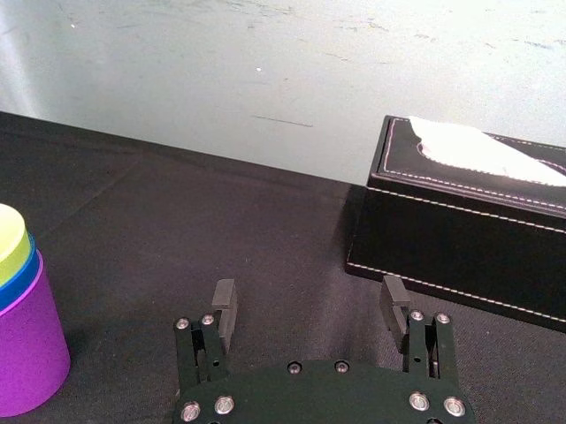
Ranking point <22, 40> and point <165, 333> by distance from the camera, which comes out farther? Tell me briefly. point <22, 40>
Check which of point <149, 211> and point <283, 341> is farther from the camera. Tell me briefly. Point <149, 211> is more distant.
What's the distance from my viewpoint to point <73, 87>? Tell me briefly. It's 77.5 centimetres away.
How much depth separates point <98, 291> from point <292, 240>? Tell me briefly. Depth difference is 6.3 centimetres.
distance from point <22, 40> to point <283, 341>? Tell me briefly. My estimate is 89.5 centimetres.
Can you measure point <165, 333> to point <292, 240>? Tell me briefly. It's about 13.5 centimetres.
